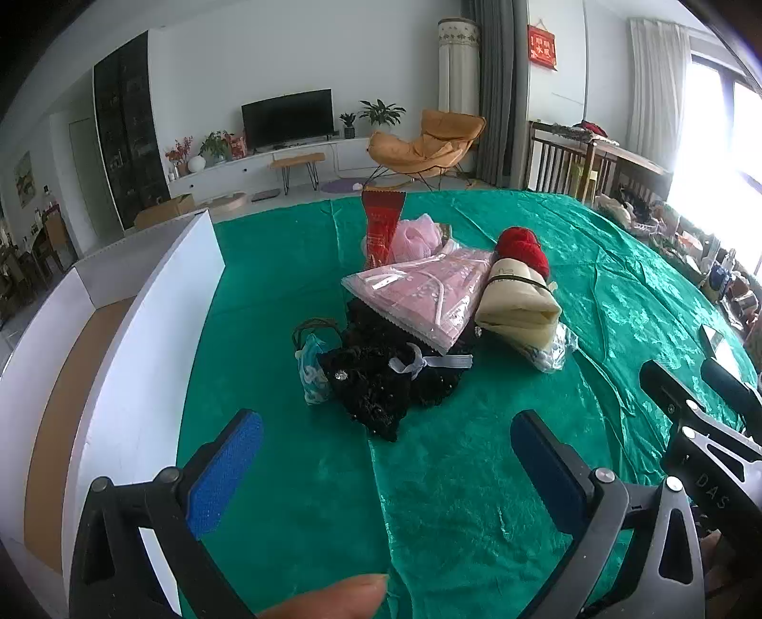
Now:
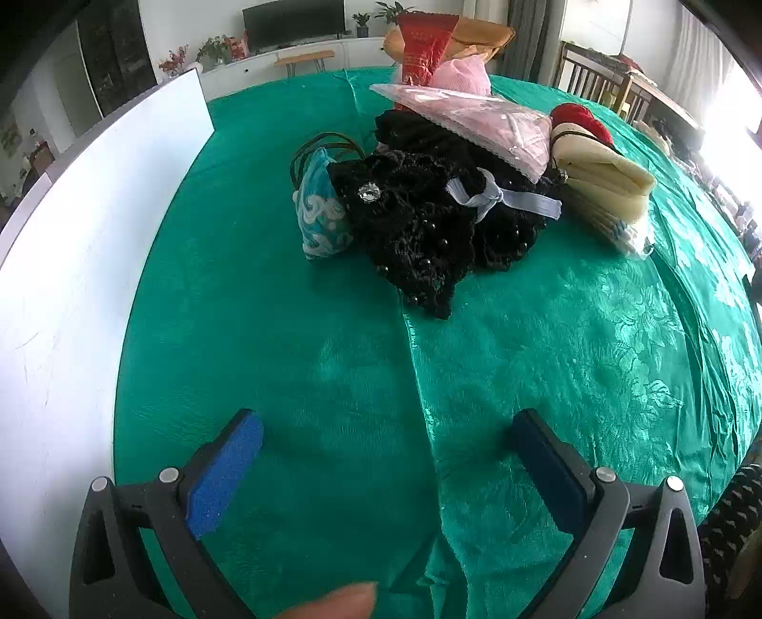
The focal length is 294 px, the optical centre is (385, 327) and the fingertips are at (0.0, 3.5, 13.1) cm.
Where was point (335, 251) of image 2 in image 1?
[325, 400]
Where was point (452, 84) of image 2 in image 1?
[403, 256]
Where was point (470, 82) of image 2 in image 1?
[417, 248]
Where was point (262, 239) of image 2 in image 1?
[276, 384]
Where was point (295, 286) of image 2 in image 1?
[301, 421]
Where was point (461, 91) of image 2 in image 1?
[409, 260]
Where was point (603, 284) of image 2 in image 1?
[518, 400]
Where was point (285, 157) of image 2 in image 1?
[285, 311]
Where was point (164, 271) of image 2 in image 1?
[204, 400]
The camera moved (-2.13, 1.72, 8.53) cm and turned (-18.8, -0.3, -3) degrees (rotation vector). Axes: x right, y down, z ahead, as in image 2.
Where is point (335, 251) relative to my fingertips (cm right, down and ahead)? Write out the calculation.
Match in image 1: (325, 400)
Lens distortion: too large to triangulate
Depth ≈ 13.7 cm
Right of the camera ≈ -2.4 cm
Down from the camera ≈ -3.7 cm
From the fingertips = (right, down, depth) − fingertips = (-2.4, -3.7, 13.7) − (0.0, 3.5, 13.1) = (-2.4, -7.2, 0.6) cm
Would the fingertips close on that exact spot? no
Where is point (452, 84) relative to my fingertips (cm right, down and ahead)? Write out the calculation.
Match in image 1: (403, 256)
Lens distortion: too large to triangulate
Depth ≈ 15.3 cm
Right of the camera ≈ 4.8 cm
Down from the camera ≈ -17.4 cm
From the fingertips = (right, down, depth) − fingertips = (4.8, -17.4, 15.3) − (0.0, 3.5, 13.1) = (4.8, -20.9, 2.2) cm
Would the fingertips close on that exact spot? no
